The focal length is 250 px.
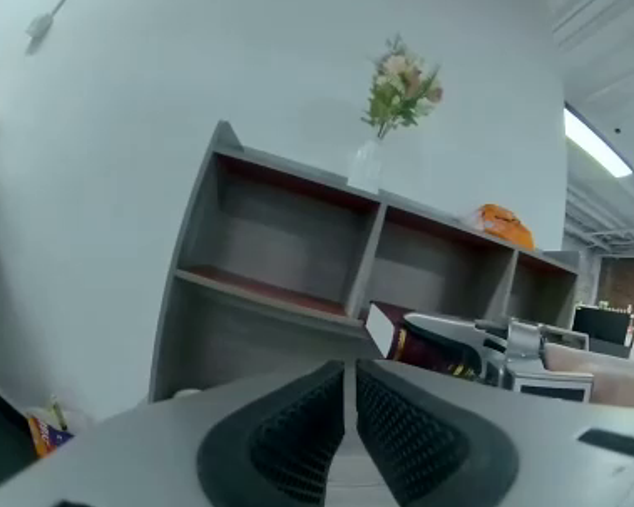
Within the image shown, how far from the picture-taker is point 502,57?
58.6 cm

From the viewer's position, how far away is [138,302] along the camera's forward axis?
55.2 cm

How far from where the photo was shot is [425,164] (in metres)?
0.572

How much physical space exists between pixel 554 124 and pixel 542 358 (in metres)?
0.962

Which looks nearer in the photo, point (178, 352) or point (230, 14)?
point (178, 352)

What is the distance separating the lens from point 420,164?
57.1 cm

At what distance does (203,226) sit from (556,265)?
0.792 meters

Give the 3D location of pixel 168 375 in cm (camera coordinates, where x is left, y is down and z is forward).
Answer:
(29.6, 24.1, 45.1)

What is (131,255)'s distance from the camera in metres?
0.551

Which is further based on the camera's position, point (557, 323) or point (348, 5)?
point (348, 5)

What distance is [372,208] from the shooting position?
0.474m

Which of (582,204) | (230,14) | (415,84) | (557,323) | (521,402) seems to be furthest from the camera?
(582,204)

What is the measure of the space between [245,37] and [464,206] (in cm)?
76.2

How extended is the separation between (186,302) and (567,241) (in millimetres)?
5014

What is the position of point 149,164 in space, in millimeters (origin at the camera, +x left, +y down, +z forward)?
(415, -207, 551)

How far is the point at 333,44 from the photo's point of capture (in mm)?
565

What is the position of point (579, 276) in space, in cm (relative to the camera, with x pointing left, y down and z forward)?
(-67.4, 7.8, 45.3)

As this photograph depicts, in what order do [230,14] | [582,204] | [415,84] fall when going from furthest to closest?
[582,204], [230,14], [415,84]

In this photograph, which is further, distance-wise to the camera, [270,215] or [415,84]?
[270,215]

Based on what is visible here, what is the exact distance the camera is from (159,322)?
401mm

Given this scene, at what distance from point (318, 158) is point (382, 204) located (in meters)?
0.228

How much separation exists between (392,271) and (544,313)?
48.0 cm

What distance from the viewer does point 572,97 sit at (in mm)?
1240
